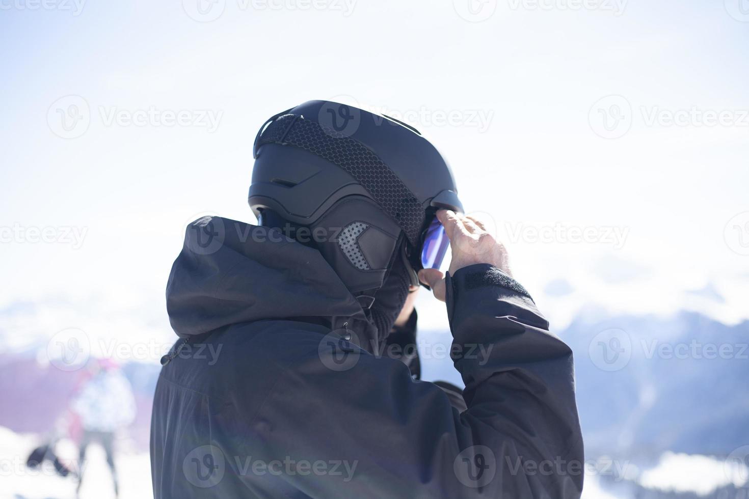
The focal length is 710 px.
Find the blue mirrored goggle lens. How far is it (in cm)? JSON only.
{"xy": [434, 245], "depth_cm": 101.8}
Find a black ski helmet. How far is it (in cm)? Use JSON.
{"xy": [350, 187], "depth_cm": 93.5}
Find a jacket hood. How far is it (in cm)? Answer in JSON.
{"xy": [253, 280], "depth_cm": 75.9}
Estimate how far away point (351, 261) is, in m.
0.918
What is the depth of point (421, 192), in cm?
99.1
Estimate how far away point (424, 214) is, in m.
0.997
